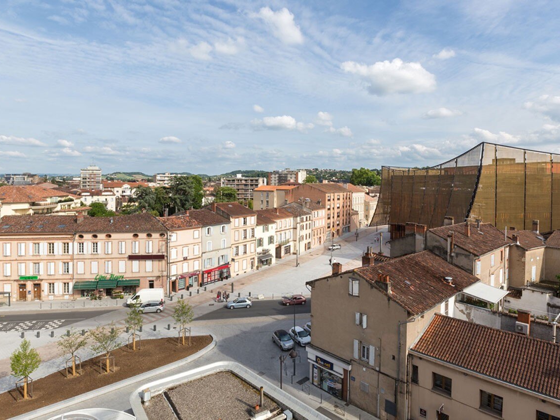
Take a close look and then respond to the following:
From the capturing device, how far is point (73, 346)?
90.4 ft

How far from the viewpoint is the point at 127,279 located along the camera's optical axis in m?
46.9

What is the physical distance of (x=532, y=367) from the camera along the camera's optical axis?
17012 millimetres

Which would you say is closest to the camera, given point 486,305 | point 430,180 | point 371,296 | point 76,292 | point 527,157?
point 371,296

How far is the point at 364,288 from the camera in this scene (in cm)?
2199

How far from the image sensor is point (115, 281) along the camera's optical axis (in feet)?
151

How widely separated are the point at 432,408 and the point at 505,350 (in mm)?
5061

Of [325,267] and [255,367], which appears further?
[325,267]

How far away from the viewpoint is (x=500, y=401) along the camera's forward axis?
17341 mm

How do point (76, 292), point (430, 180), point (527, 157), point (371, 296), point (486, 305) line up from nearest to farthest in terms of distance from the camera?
point (371, 296) < point (486, 305) < point (76, 292) < point (527, 157) < point (430, 180)

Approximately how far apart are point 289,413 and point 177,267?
122 feet

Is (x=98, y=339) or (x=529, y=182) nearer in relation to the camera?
(x=98, y=339)

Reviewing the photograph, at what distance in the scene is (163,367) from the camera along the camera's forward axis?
26829mm

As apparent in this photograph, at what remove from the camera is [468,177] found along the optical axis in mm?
58975

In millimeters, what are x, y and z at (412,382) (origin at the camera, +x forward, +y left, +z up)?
(20367, -7541, -9809)

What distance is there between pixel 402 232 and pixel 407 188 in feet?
30.1

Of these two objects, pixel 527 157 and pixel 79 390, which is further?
pixel 527 157

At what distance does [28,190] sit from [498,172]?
8480 centimetres

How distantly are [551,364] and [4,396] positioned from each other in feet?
107

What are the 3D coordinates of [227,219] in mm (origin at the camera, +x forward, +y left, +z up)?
(55985, 8066, -1474)

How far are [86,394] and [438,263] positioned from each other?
86.4 feet

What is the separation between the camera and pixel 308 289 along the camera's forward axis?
48.5 metres

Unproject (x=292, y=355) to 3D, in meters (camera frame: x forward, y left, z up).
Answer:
(23.35, -0.83, -9.44)
